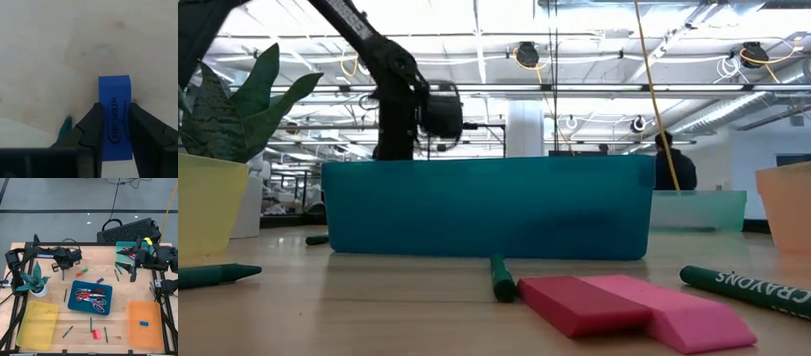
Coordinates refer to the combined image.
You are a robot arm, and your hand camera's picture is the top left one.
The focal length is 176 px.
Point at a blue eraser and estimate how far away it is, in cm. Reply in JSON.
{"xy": [114, 91], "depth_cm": 10.1}
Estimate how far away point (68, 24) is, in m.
0.113
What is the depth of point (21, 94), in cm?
11.6
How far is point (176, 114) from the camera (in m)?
0.120
